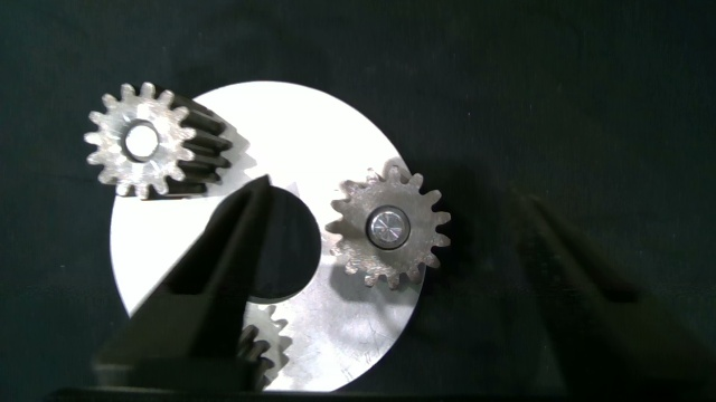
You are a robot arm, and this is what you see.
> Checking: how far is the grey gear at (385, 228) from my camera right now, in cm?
Approximately 12.8 cm.
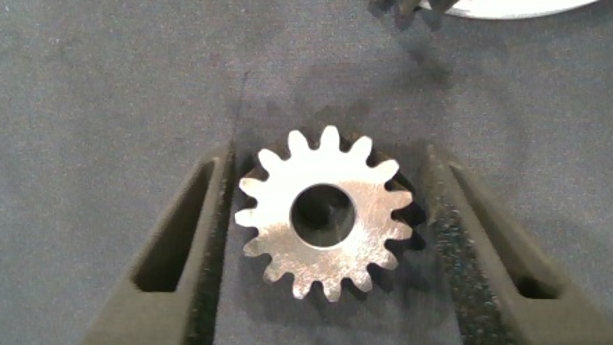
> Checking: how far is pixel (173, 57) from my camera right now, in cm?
Approximately 12.8 cm.
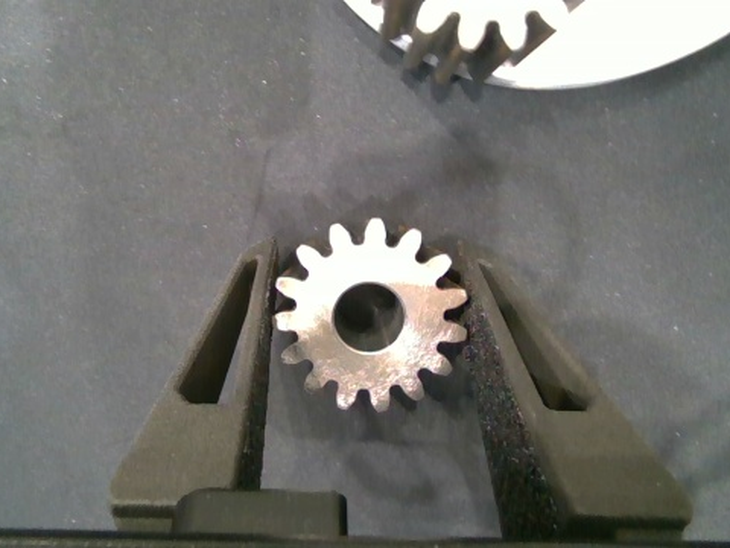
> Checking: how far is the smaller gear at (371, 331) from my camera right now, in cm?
Approximately 12.9 cm.
